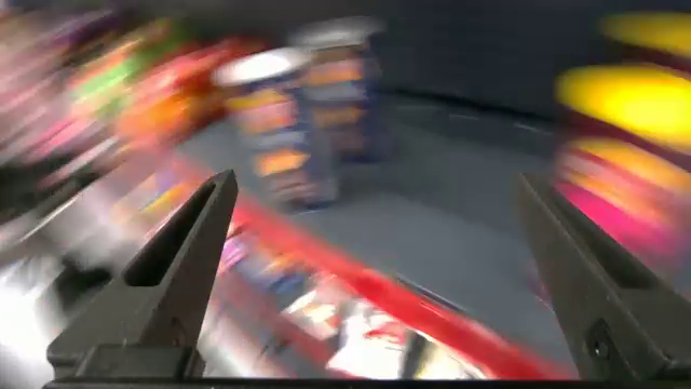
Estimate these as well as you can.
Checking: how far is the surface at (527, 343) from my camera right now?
About 319 mm
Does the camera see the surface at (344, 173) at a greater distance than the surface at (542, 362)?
Yep
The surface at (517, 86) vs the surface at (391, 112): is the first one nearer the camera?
Yep
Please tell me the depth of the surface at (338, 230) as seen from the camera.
About 471 mm
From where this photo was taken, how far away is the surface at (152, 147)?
About 747 mm
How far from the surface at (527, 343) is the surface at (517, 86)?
About 351 mm
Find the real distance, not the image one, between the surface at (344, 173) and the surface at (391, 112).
About 153 mm
